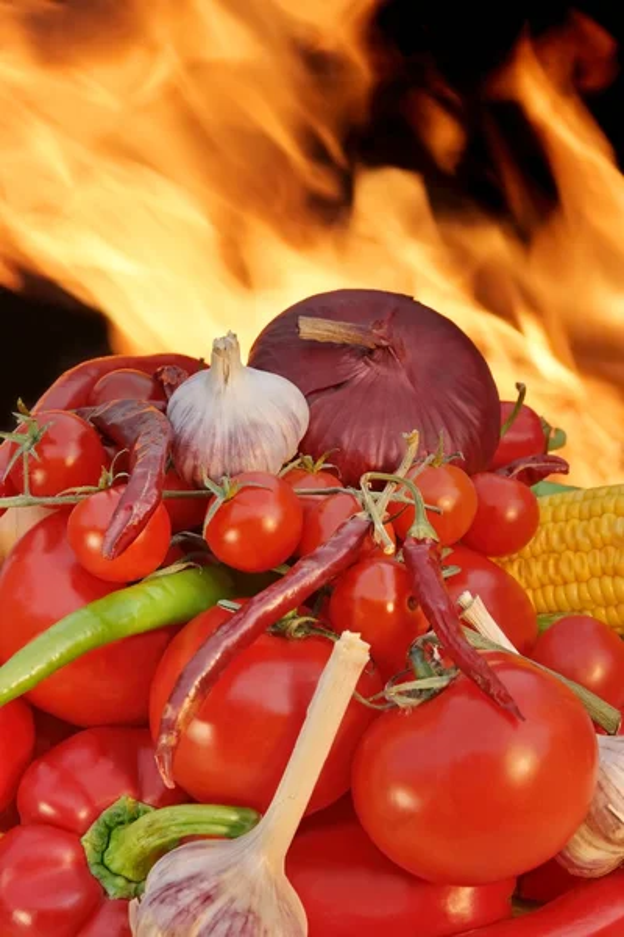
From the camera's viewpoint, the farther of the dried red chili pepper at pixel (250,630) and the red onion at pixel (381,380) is the red onion.
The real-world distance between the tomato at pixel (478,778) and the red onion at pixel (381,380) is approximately 0.257 m.
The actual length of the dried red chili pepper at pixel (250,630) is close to 0.094 m.
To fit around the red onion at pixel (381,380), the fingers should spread 0.079 m.
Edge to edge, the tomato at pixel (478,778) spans 0.070 m.
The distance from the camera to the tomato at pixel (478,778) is 0.496 m.
